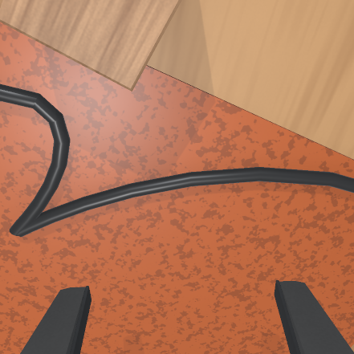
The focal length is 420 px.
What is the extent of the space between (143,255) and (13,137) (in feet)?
0.280

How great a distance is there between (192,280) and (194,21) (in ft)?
0.438

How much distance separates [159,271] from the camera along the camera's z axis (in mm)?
220

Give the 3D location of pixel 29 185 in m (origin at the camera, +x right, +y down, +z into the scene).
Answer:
(-0.067, 0.004, 0.189)

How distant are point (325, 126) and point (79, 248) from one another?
13.1 cm

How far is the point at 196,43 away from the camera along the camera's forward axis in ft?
0.530

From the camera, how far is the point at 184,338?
25.0 centimetres

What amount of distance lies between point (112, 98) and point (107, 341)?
15.2 cm

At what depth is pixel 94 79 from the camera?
0.166 metres

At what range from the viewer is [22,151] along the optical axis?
0.589 ft

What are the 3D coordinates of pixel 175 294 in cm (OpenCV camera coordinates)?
(-0.1, 6.5, 23.0)

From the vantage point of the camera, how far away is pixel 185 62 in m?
0.165

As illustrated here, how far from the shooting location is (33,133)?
6.92 inches

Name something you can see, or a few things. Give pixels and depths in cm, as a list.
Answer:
- cube (97, 8): 11.4 cm

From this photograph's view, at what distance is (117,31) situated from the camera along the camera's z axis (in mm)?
117
